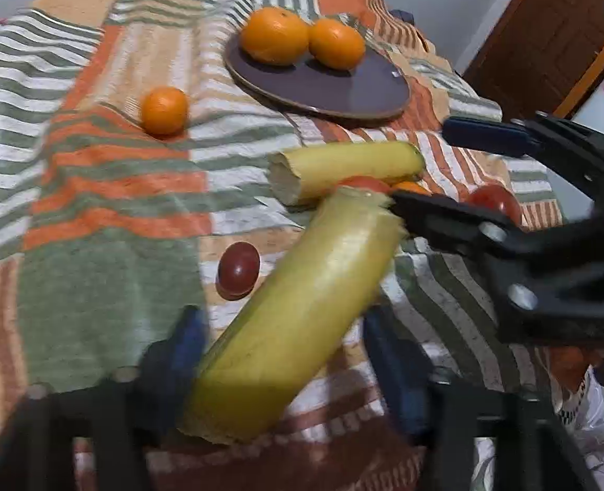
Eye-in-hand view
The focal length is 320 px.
Looking through the camera, the lone orange located at (164, 111) is about 192 mm away.
As the crow flies, the purple plate located at (337, 94) to the lone orange located at (164, 111) is 162 mm.
Of the point at (455, 289) and the purple plate located at (337, 94), the camera is closer to the point at (455, 289).
Seen from the camera, the small dark red fruit located at (237, 268) lies further off than the point at (243, 441) by about 52 mm.
The z-distance from the camera to the striped patchwork cloth located at (23, 186) is 150 mm.
In camera coordinates, the point at (476, 13) has a depth of 1485 mm.
